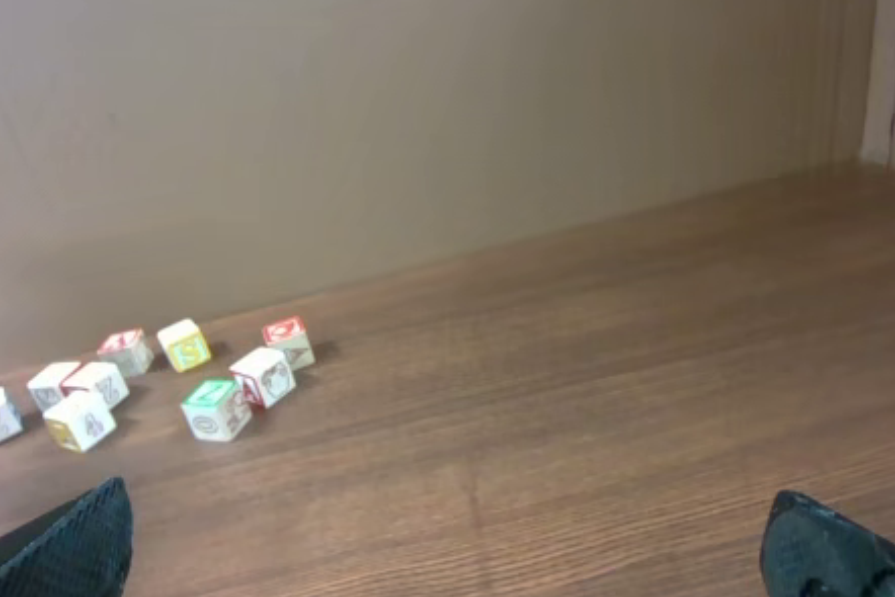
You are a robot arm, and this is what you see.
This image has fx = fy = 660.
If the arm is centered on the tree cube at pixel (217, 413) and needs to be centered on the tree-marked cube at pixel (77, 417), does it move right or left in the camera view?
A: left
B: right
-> A
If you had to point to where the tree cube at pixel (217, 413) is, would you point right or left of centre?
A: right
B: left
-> B
